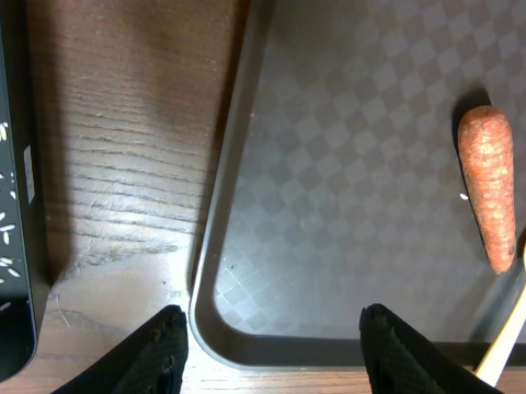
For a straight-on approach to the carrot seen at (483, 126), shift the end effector eleven centimetres to the right and two centimetres up.
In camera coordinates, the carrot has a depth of nineteen centimetres.
